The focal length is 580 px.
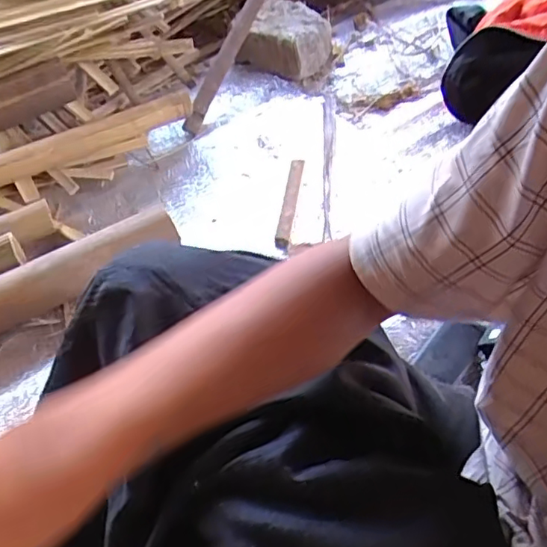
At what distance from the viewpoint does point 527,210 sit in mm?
302

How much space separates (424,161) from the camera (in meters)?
0.929

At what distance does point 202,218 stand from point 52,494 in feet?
2.170

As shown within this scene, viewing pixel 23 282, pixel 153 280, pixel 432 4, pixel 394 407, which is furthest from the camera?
pixel 432 4

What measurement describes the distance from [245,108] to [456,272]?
0.786 meters

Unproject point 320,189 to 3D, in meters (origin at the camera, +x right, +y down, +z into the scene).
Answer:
(0.072, -0.129, 0.891)

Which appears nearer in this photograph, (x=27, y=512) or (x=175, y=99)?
(x=27, y=512)

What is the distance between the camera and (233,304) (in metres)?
0.365

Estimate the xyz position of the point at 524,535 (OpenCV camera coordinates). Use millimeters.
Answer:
(172, 180, 398)

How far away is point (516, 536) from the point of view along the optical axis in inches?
15.78

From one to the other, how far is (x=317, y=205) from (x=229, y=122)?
0.272 meters

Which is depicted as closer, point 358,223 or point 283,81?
point 358,223

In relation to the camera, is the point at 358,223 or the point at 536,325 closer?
the point at 536,325

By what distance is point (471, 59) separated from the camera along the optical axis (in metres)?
0.937

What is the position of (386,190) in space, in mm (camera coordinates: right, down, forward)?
(174, -127, 889)

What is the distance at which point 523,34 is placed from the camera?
937 mm

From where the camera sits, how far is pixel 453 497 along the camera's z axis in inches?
15.23

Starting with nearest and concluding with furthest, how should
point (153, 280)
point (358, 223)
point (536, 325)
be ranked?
1. point (536, 325)
2. point (153, 280)
3. point (358, 223)

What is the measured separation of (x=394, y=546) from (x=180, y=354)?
192 millimetres

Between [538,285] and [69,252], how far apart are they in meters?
0.591

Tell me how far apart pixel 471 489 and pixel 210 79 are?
0.854 metres

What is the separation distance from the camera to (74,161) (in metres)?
0.912

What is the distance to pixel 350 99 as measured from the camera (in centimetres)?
106.1
